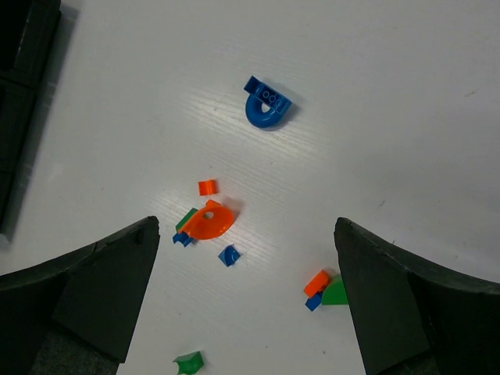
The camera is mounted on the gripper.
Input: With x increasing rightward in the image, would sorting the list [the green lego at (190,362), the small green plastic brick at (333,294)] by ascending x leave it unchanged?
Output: yes
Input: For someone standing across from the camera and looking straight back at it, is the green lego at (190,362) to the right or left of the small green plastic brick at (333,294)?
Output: right
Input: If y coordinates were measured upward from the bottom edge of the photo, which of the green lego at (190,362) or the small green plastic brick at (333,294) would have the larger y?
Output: the small green plastic brick
